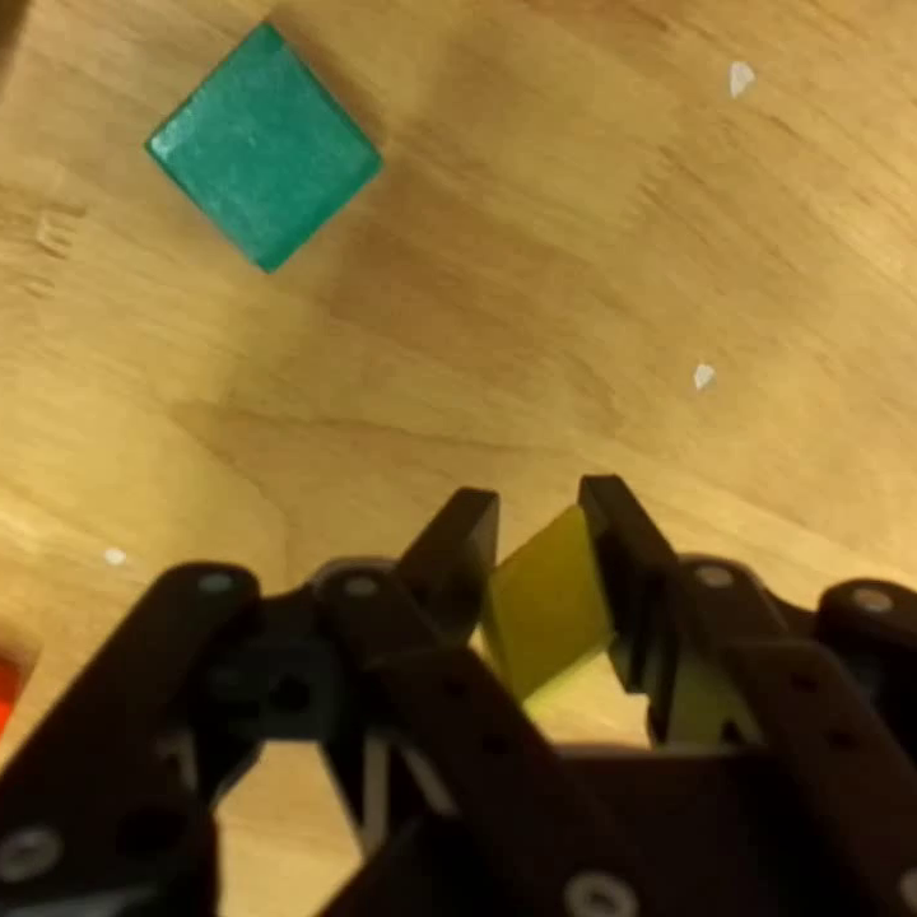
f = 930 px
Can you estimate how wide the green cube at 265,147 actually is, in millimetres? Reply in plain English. For the green cube at 265,147, the width is 34mm.
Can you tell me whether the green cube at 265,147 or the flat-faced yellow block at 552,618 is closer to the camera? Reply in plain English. Between the green cube at 265,147 and the flat-faced yellow block at 552,618, the one closer to the camera is the flat-faced yellow block.
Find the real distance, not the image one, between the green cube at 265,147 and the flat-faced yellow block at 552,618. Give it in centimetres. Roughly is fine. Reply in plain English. The flat-faced yellow block at 552,618 lies at a distance from the green cube at 265,147 of about 10cm.
